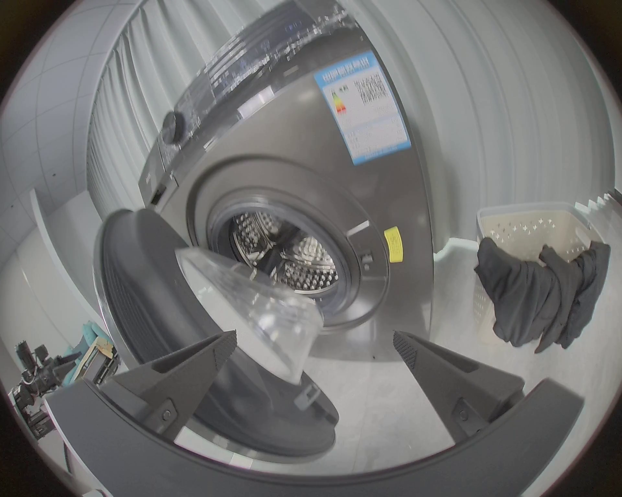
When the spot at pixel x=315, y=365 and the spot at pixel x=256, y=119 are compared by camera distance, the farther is the spot at pixel x=315, y=365.
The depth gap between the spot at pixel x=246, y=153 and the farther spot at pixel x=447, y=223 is nineteen inches.
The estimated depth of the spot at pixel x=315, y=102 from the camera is six inches.
